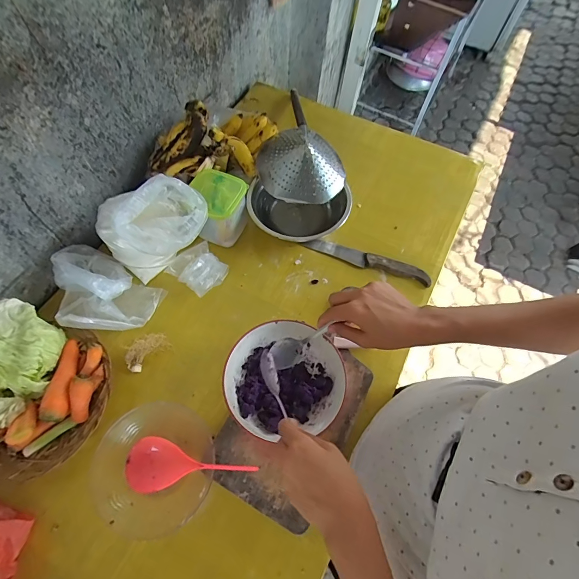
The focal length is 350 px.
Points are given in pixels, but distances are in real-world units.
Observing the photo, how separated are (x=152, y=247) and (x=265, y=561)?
46.6 centimetres

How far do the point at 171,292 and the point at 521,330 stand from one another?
516 mm

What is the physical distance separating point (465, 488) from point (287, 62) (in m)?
1.143

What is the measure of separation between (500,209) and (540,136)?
688 mm

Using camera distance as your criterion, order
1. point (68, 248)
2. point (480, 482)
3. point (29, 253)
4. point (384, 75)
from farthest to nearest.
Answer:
point (384, 75) → point (68, 248) → point (29, 253) → point (480, 482)

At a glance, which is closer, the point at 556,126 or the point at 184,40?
the point at 184,40

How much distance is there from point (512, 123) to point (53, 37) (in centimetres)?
232.8

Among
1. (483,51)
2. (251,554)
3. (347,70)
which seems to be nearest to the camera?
(251,554)

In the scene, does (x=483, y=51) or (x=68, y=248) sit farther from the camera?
(x=483, y=51)

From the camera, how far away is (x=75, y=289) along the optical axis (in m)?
0.558

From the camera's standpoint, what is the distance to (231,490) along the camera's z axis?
0.485 metres

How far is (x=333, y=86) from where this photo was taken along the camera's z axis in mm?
1170

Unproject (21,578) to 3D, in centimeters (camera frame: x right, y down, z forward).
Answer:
(-33.8, 36.4, 44.5)

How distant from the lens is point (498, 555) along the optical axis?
0.216 m

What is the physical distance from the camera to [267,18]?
2.839 feet

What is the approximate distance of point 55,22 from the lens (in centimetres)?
44.7

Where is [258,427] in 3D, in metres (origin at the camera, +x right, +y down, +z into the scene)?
(-0.043, 0.194, 0.497)

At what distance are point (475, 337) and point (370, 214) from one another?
0.408 m

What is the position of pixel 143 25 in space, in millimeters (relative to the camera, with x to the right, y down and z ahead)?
(-234, -424, 561)

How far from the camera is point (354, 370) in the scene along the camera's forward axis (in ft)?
1.859

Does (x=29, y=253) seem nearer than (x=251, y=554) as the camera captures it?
No

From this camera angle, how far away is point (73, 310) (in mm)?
565

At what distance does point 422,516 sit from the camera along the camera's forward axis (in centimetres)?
32.0
